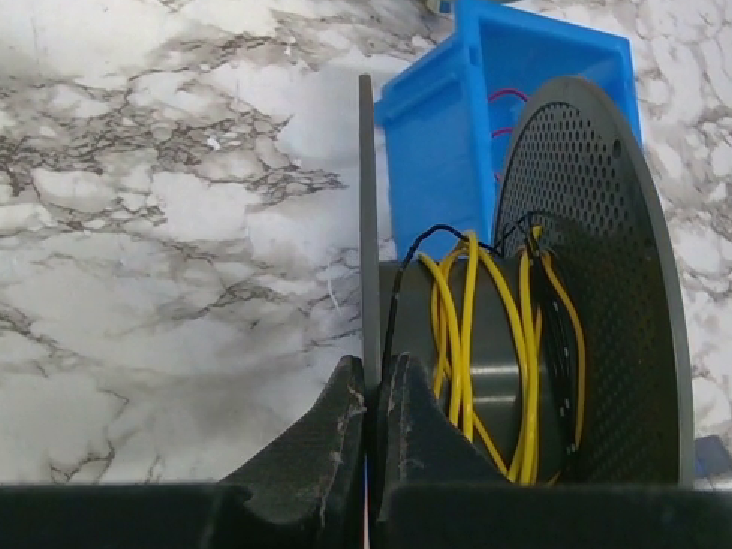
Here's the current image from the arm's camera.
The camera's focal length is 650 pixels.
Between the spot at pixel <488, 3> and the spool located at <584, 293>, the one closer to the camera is the spool located at <584, 293>.
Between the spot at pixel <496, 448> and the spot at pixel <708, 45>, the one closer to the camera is the spot at pixel <496, 448>.
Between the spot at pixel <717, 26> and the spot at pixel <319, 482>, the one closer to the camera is the spot at pixel <319, 482>.
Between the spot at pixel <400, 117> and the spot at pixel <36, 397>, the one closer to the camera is the spot at pixel <36, 397>.
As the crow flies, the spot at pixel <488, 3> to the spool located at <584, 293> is 0.264 meters.
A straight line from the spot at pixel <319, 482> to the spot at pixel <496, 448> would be 0.107 meters long.
